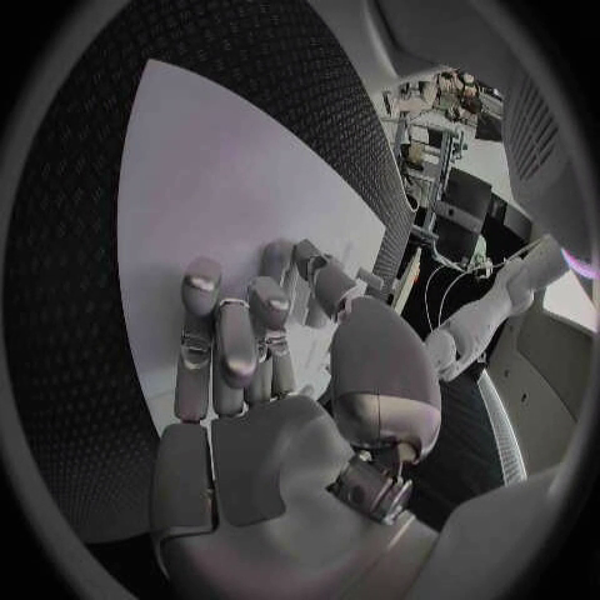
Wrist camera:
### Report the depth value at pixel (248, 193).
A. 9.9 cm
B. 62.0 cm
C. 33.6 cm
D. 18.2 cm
A

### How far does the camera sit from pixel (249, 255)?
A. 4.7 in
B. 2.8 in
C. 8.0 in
A

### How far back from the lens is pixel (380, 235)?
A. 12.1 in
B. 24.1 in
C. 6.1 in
A

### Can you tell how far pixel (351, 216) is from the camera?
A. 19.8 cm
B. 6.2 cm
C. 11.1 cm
A

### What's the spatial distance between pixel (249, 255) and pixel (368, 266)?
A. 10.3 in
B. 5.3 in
A

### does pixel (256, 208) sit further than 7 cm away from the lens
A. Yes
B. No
A

